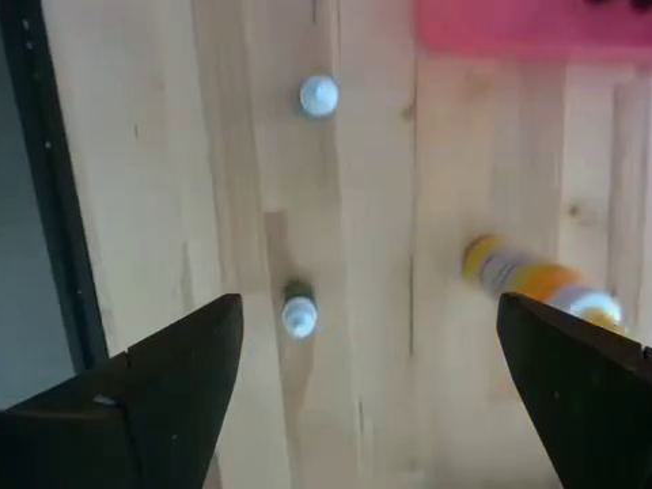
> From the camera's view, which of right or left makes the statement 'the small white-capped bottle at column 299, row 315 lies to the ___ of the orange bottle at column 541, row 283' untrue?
Right.
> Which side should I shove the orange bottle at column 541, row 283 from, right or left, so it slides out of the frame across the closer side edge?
Left.
